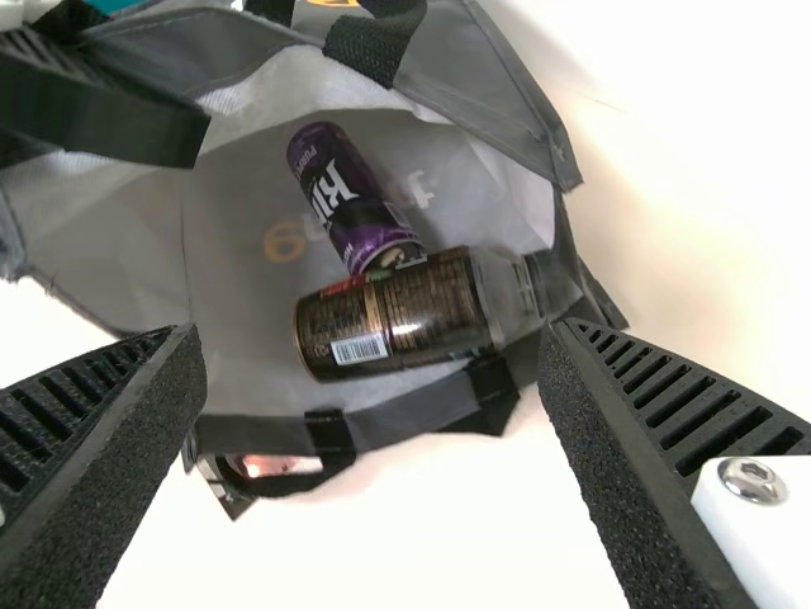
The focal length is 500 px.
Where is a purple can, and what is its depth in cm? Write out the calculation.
Pixel: (370, 234)
Edge pixels: (321, 221), (378, 183)
Size in the image = √((378 - 321)² + (221 - 183)²) = 69 px
Physical size ≈ 5.0 cm
Distance = focal length × physical size / size in the image = 500 × 5.0 / 69 = 36.2 cm
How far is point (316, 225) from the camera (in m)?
0.41
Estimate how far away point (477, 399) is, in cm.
31.9
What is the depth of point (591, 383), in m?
0.09
